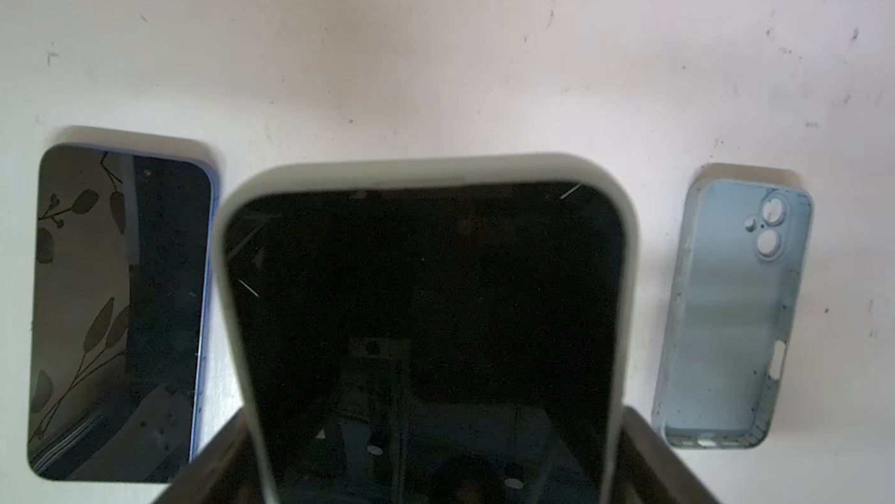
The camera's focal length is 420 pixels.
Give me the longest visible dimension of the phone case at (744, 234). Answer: approximately 6.0 in
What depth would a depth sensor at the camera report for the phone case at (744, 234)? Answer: approximately 9.7 in
